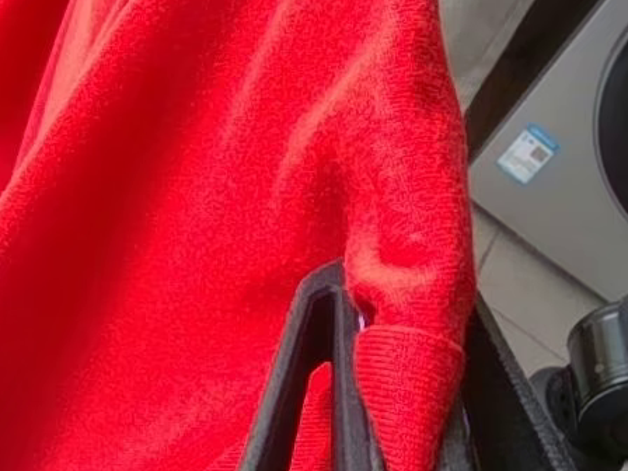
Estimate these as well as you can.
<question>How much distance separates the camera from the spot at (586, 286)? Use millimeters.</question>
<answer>I'd estimate 1544 mm.</answer>
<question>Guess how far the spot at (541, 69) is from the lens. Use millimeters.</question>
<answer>I'd estimate 1397 mm.</answer>
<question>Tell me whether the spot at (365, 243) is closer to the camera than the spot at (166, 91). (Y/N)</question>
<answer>Y</answer>
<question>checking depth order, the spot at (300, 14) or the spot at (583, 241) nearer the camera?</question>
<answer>It looks like the spot at (300, 14) is nearer.</answer>
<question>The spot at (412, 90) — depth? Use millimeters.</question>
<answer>It's roughly 139 mm from the lens.</answer>
